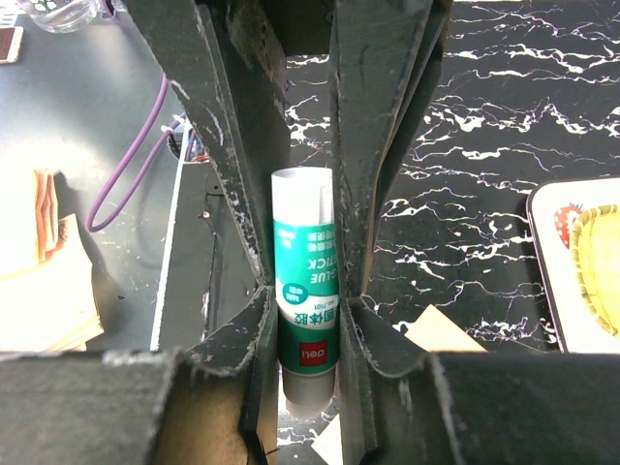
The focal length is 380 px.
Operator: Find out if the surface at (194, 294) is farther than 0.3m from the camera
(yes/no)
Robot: Yes.
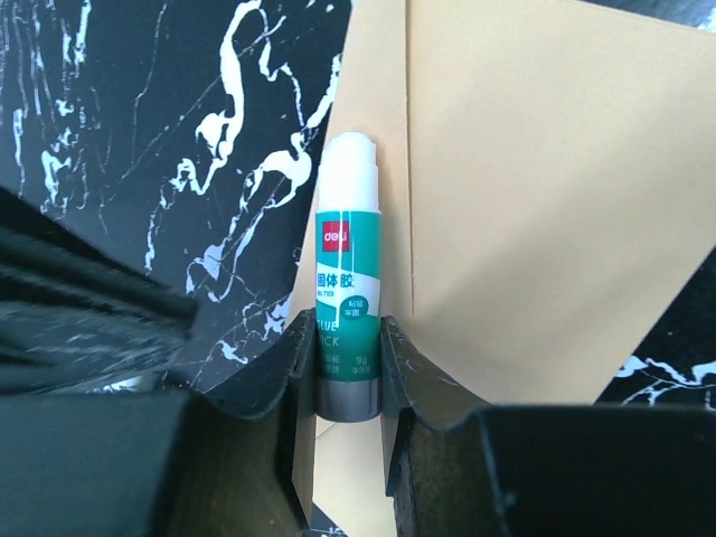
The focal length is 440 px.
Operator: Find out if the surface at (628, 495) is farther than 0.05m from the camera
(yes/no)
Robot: No.
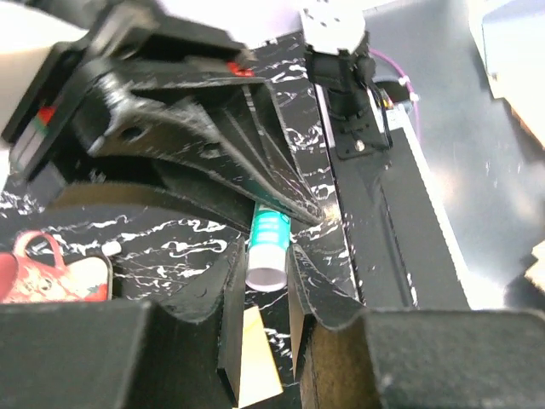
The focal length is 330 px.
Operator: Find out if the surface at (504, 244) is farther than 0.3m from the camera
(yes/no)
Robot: Yes.
